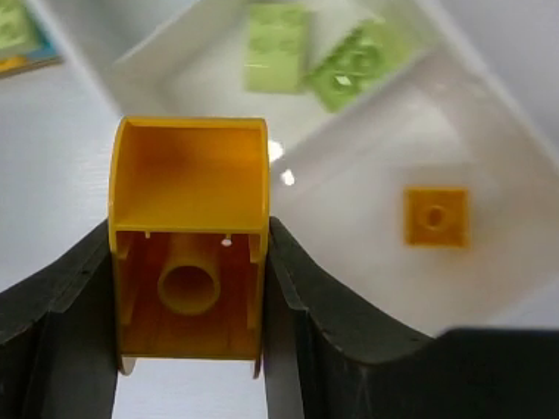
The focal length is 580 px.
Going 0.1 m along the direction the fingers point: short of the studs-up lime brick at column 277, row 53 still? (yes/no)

Yes.

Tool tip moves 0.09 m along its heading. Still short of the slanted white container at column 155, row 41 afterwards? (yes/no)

Yes.

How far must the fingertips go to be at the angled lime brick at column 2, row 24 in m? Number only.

0.217

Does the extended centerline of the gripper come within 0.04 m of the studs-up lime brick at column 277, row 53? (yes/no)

No.

